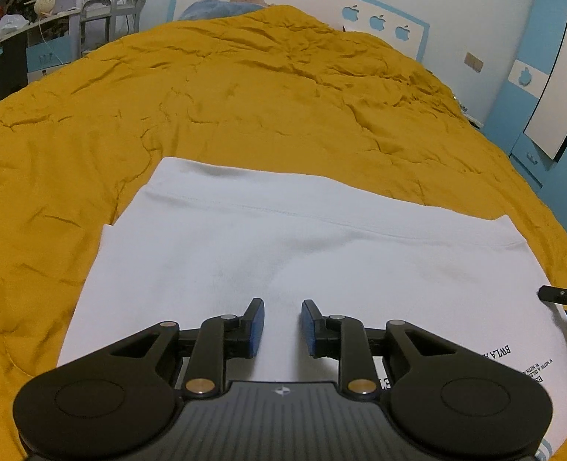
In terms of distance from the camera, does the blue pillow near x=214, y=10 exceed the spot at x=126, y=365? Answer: Yes.
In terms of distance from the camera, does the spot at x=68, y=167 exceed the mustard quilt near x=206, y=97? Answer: No.
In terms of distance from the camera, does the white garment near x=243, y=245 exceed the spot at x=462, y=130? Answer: No.
